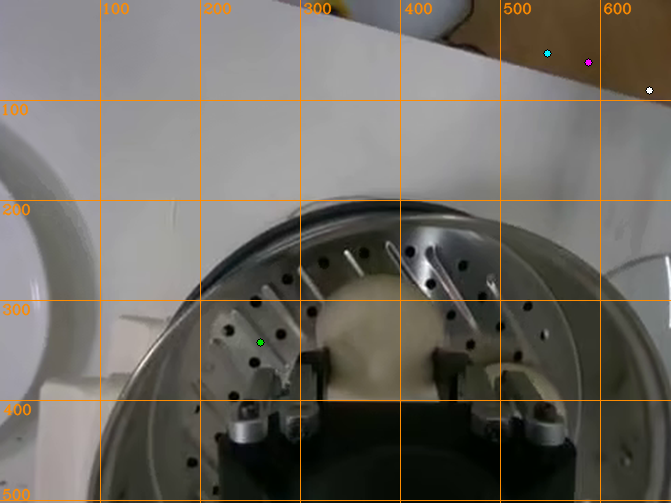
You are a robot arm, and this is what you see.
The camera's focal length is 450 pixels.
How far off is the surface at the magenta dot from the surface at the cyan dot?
About 5.0 inches.

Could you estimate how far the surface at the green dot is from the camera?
About 10.8 inches.

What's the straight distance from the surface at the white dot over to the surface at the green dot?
About 56.4 inches.

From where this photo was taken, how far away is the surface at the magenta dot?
About 46.9 inches.

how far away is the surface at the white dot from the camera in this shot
About 48.0 inches.

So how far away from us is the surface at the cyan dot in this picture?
About 46.2 inches.

